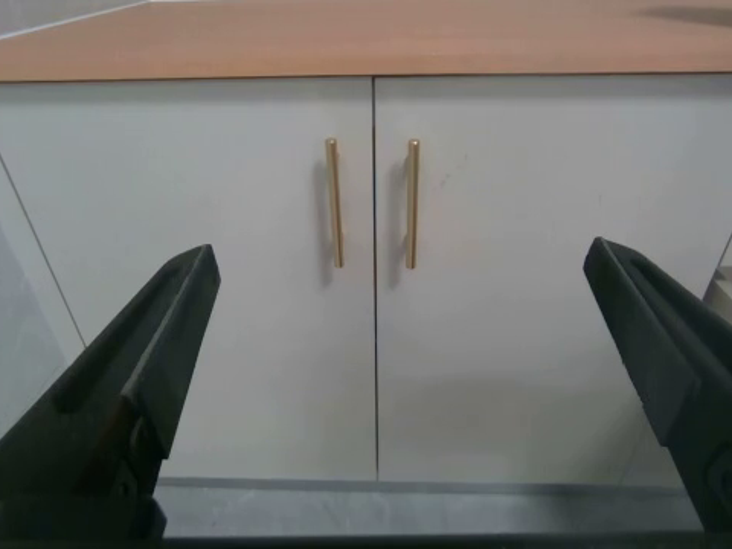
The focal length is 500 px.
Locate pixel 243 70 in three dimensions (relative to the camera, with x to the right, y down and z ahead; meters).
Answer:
(-0.115, -0.191, 0.466)

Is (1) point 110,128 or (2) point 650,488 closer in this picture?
(1) point 110,128

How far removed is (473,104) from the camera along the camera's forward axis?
1.592 feet

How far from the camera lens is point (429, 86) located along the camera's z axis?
0.476 m

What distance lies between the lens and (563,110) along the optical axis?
19.12 inches

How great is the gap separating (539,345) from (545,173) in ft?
0.819

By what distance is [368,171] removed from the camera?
52.8 cm

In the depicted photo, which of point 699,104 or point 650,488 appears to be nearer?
point 699,104

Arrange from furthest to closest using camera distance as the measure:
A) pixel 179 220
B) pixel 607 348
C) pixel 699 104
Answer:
pixel 607 348, pixel 179 220, pixel 699 104

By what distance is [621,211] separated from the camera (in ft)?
1.792

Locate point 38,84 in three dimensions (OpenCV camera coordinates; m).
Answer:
(-0.322, -0.187, 0.486)

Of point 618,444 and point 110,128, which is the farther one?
point 618,444

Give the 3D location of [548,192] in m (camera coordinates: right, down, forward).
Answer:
(0.198, -0.089, 0.536)

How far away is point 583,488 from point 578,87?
73.3 cm

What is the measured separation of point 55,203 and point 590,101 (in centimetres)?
58.4

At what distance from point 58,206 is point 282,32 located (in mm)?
326

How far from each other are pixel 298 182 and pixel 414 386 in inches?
13.62

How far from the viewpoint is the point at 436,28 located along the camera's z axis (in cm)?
57.6

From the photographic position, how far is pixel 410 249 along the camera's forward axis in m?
0.545

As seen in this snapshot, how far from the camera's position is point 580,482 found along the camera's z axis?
2.730 ft

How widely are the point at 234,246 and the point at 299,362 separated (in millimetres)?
198

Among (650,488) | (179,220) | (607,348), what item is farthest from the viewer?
(650,488)

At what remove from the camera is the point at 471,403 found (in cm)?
73.1
